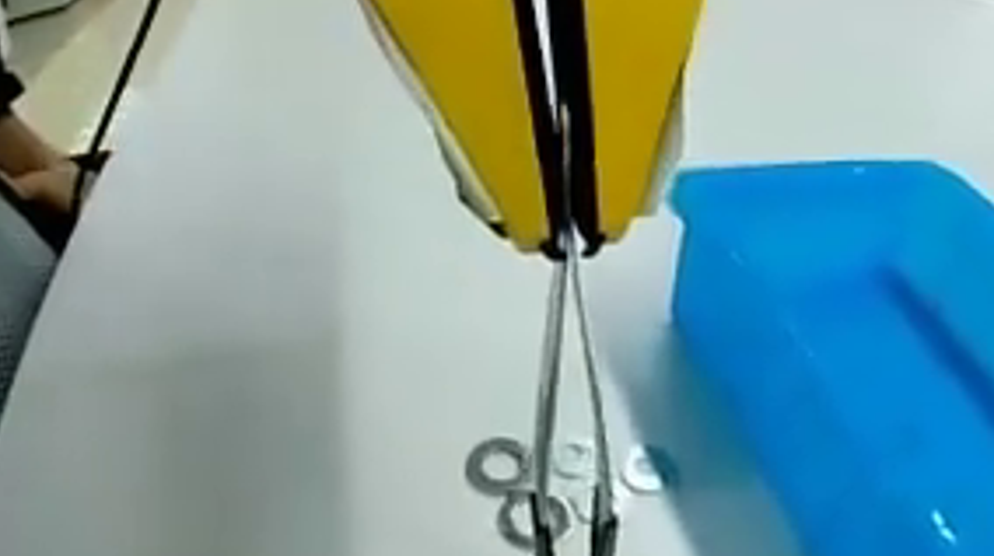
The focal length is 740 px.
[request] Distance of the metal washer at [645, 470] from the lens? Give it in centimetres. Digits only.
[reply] 20.5
